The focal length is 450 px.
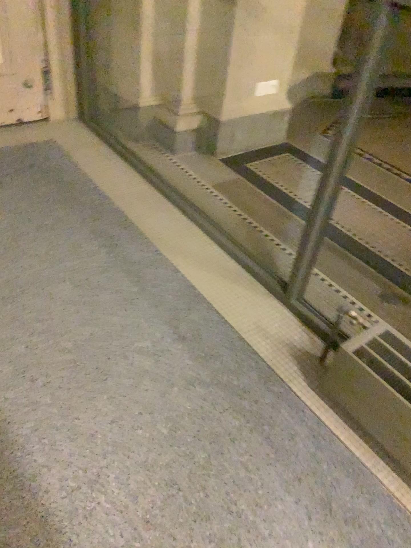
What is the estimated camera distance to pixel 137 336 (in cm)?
169

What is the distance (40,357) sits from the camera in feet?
5.13

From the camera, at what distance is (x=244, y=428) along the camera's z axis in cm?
144

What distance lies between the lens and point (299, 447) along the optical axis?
141 centimetres

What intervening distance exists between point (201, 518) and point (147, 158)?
2.05m

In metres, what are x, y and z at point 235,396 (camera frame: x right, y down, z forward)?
(0.10, 0.43, 1.53)

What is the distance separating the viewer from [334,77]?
3.91 m

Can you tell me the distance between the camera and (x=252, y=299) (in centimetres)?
191

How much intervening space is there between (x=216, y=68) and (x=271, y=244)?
1203 millimetres

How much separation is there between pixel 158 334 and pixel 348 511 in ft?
2.77

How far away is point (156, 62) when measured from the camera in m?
2.72

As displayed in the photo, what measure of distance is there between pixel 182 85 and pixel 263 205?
92 centimetres

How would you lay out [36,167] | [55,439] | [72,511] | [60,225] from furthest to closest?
[36,167]
[60,225]
[55,439]
[72,511]

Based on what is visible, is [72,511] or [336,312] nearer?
[72,511]

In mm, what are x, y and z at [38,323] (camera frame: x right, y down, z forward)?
(-617, 204, 1683)

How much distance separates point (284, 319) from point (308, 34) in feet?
8.63

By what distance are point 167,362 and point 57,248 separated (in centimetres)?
79

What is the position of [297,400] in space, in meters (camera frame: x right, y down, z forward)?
(0.32, 0.45, 1.54)

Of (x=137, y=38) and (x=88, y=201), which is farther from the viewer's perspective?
(x=137, y=38)

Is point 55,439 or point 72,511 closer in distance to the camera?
point 72,511

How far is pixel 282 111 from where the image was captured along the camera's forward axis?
308cm

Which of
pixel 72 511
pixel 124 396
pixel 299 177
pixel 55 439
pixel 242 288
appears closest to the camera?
pixel 72 511

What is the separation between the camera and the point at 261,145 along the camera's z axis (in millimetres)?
3057
